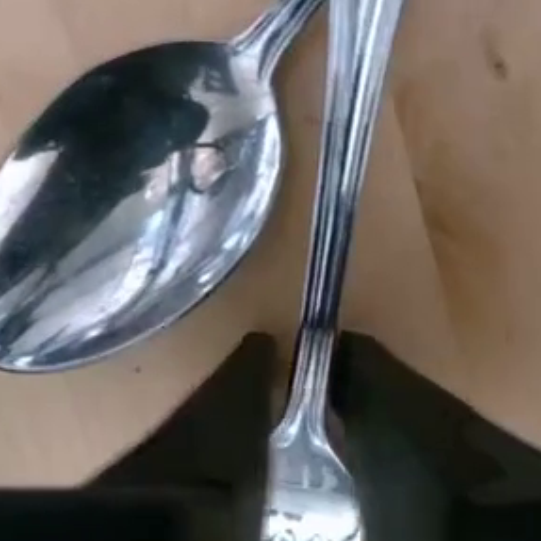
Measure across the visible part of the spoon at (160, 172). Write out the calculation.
True span ≈ 3.5 cm
Edge pixels: (104, 65), (219, 283)
Span in pixels = √((219 − 104)² + (283 − 65)²) = 246 px
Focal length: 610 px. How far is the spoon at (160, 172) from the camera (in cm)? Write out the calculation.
Depth = focal length × true span / span in pixels = 610 × 3.5 / 246 = 8.7 cm
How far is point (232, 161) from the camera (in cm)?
8.5
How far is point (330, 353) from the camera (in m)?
0.094
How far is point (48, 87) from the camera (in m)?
0.096
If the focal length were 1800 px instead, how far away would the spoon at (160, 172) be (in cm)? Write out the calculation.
Depth = focal length × true span / span in pixels = 1800 × 3.5 / 246 = 25.6 cm
